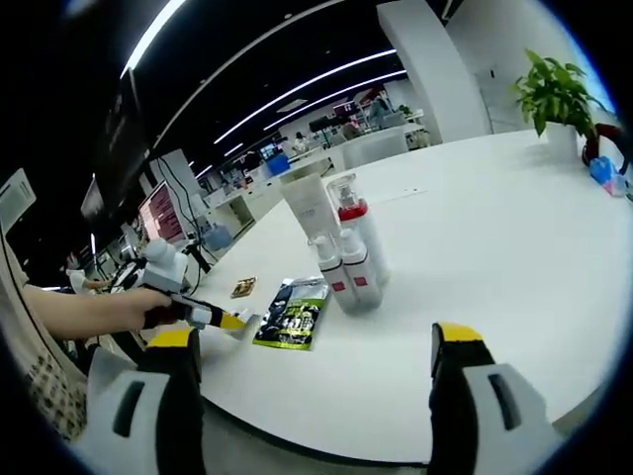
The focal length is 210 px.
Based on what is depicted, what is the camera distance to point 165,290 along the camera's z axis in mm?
237

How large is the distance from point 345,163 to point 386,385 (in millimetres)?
1285

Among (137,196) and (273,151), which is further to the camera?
(273,151)

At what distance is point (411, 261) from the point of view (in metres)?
0.313

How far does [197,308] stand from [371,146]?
1226 millimetres

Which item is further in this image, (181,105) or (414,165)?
(181,105)

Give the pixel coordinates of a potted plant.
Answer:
[554,94]

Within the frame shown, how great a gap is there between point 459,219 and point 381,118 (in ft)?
12.659

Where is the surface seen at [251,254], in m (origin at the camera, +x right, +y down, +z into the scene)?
(-0.203, 0.058, 0.646)

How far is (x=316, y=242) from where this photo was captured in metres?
0.247

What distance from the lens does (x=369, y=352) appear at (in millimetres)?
211

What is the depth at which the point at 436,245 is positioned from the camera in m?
0.314

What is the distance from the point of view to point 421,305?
0.233m

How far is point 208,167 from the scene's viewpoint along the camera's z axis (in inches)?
201.84

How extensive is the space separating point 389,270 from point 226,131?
5.736 meters

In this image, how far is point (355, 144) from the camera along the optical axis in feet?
3.972

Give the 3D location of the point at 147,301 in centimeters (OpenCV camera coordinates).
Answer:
(-23.1, 8.9, 20.9)

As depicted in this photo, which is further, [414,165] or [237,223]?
[237,223]
